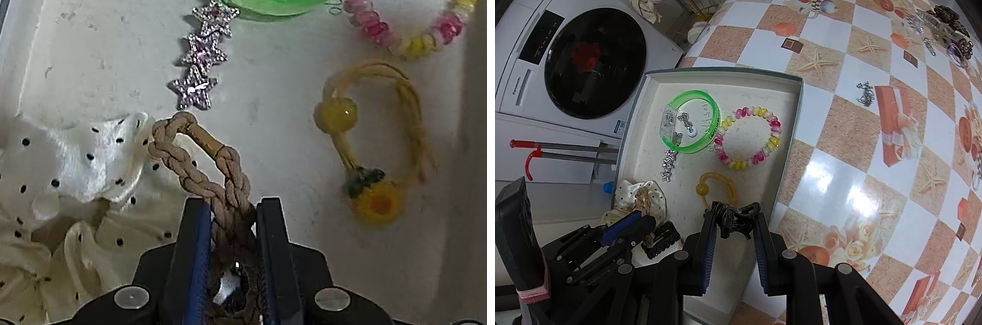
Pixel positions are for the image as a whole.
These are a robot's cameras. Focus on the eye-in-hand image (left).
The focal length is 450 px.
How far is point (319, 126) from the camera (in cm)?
17.7
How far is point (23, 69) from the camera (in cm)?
16.5
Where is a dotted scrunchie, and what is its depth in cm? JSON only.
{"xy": [55, 218], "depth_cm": 13.5}
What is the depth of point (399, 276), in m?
0.173
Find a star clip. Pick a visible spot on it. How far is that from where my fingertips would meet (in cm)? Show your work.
Where the fingertips would meet: at (233, 213), depth ≈ 13.1 cm
Star clip: at (203, 53), depth ≈ 17.4 cm
Forward = object depth − fingertip depth = 17.4 − 13.1 = 4.3 cm
Right of the fingertips ≈ -1.2 cm
Down from the fingertips ≈ -5.1 cm
Straight-line distance = √(forward² + right² + down²) = √(4.3² + (-1.2)² + (-5.1)²) = 6.8 cm
